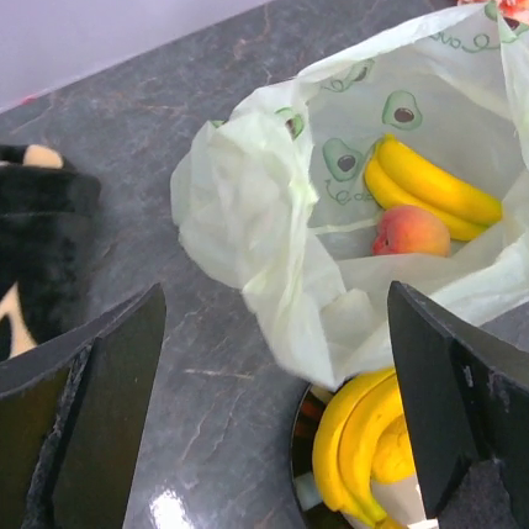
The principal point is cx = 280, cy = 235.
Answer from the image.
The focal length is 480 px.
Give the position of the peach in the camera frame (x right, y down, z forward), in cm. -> (12.6, -0.5, 47.1)
